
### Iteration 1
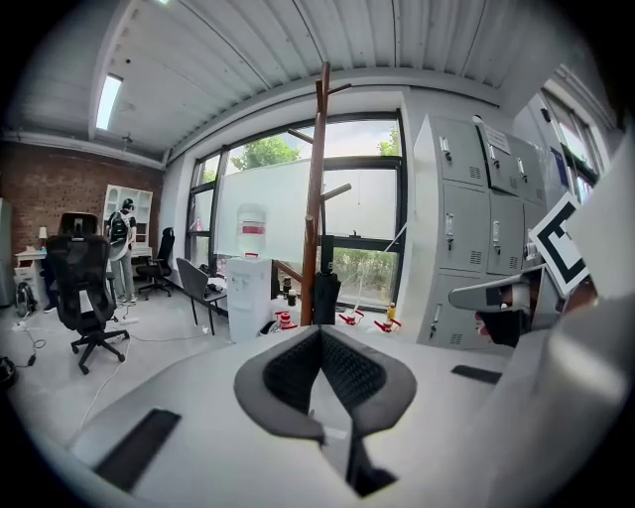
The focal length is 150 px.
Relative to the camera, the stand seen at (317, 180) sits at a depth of 0.36 m.

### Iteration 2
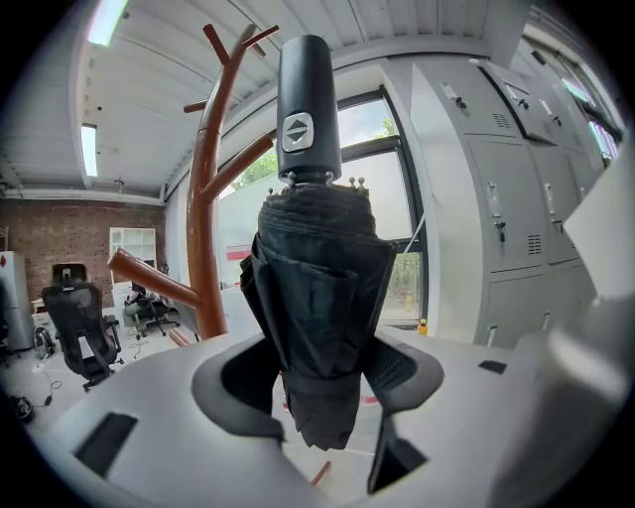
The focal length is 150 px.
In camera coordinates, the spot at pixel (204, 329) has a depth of 0.13 m.
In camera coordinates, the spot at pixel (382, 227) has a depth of 1.09 m.
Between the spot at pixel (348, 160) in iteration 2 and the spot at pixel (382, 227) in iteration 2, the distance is 0.64 m.

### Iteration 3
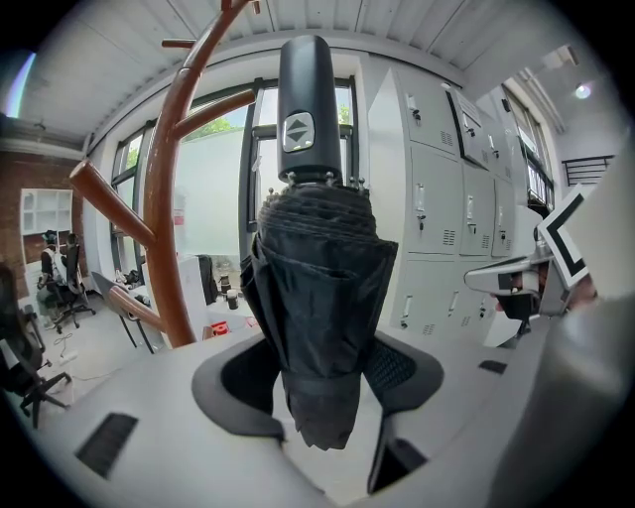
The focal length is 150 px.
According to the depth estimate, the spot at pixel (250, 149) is 1.05 m from the camera.
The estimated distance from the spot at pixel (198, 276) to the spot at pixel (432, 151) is 1.52 m.
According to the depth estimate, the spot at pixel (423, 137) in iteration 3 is 0.44 m from the camera.
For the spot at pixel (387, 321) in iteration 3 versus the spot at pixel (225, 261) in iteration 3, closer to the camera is the spot at pixel (387, 321) in iteration 3.
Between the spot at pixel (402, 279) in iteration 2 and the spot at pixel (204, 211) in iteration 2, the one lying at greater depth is the spot at pixel (402, 279) in iteration 2.
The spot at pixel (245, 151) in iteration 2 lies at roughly 0.12 m from the camera.
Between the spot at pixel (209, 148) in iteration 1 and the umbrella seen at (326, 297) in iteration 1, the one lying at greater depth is the spot at pixel (209, 148) in iteration 1.
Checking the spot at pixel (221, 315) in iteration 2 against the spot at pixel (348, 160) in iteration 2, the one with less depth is the spot at pixel (221, 315) in iteration 2.
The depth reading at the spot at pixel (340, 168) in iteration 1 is 1.43 m.
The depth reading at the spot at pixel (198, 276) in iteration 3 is 0.91 m.
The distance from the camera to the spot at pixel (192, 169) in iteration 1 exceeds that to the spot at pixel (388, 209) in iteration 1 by 0.93 m.
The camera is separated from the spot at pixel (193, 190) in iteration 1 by 2.27 m.
